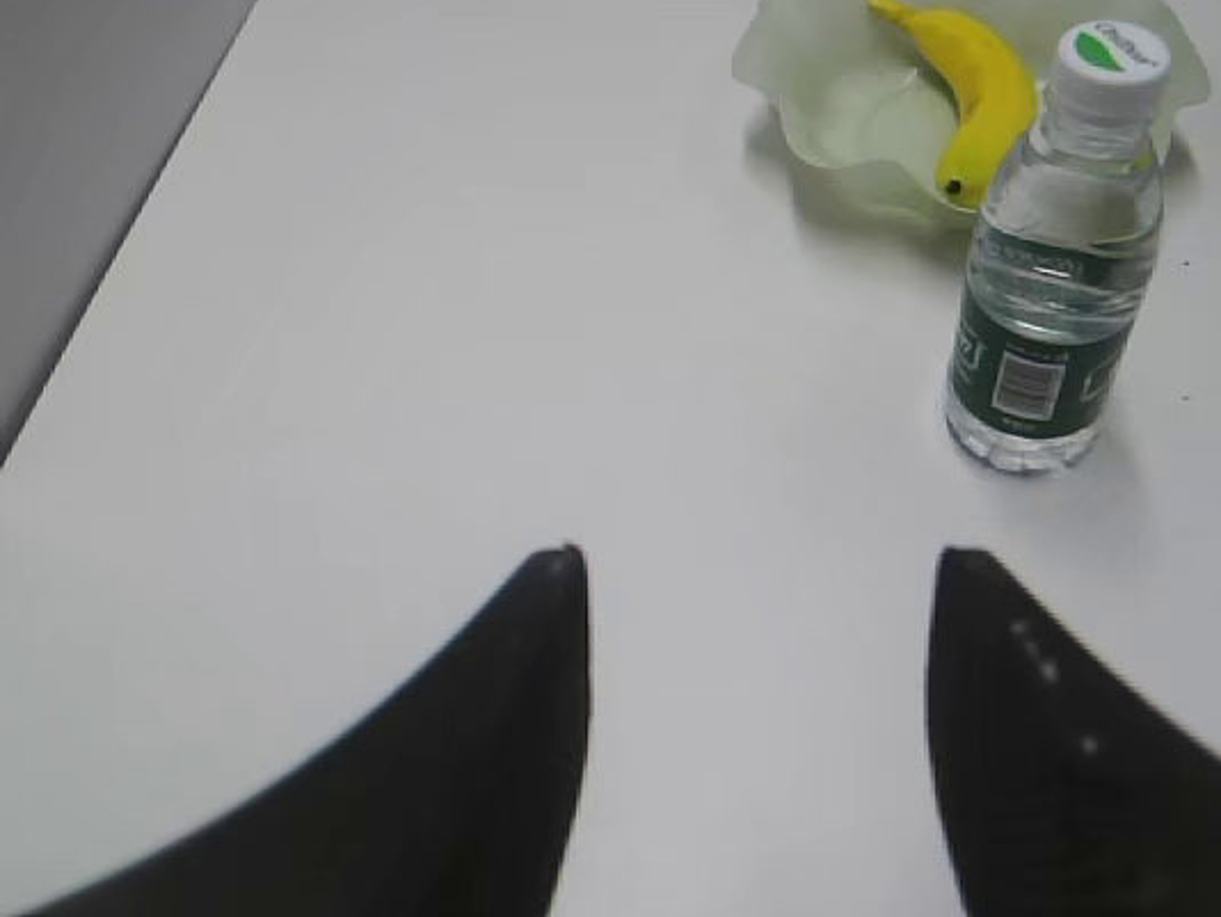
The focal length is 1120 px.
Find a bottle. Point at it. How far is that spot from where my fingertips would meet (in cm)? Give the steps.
Where the fingertips would meet: at (759, 657), depth: about 12.0 cm
Bottle: at (1064, 248), depth: about 34.5 cm
Forward = object depth - fingertip depth = 34.5 - 12.0 = 22.5 cm
Right of the fingertips: about 9.8 cm
Down from the fingertips: about -5.9 cm
Distance = sqrt(forward^2 + right^2 + down^2) = sqrt(22.5^2 + 9.8^2 + (-5.9)^2) = 25.2 cm
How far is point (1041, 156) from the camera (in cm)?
33.7
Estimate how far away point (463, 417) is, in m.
0.452
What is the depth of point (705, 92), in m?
0.598
